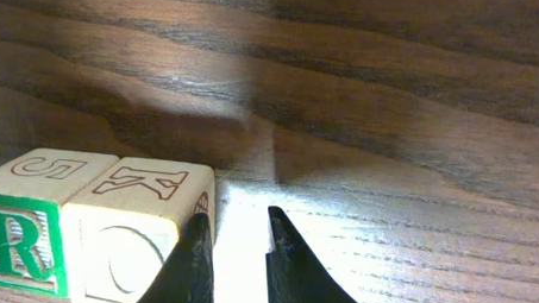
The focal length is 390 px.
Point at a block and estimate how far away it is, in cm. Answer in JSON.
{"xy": [13, 199], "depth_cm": 9.2}
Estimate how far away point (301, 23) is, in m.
0.097
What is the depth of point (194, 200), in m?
0.095
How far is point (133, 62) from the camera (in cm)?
11.0
